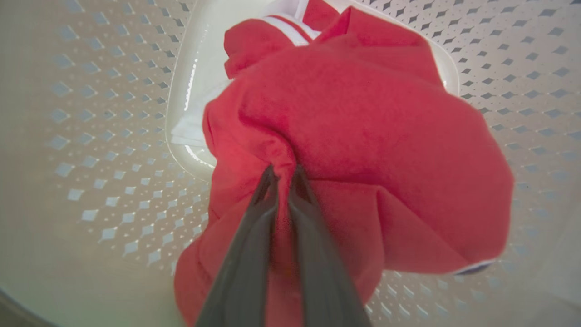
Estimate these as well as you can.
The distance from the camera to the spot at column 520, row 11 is 13.0cm.
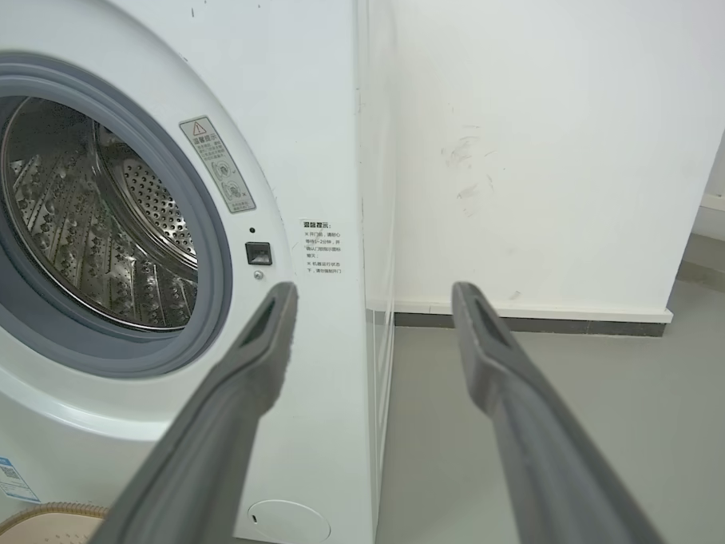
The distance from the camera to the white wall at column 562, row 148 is 83.1cm.
